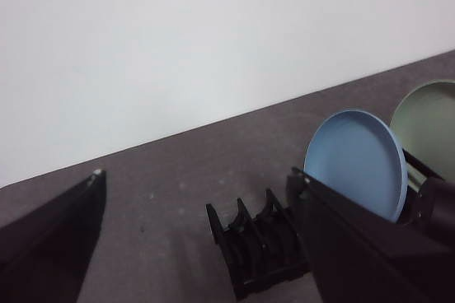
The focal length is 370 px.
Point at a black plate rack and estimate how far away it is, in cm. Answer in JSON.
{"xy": [257, 254], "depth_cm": 56.4}
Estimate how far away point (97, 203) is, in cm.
11.9
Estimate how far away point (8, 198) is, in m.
0.840
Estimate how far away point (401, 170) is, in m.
0.487
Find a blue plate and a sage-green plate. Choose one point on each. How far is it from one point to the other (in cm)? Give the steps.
Blue plate: pixel (355, 163), depth ≈ 57.6 cm
Sage-green plate: pixel (430, 122), depth ≈ 61.4 cm
Difference across the image ≈ 15.1 cm
Depth difference = 61.4 − 57.6 = 3.8 cm
Straight-line distance = √(difference across the image² + depth difference²) = √(15.1² + 3.8²) = 15.6 cm
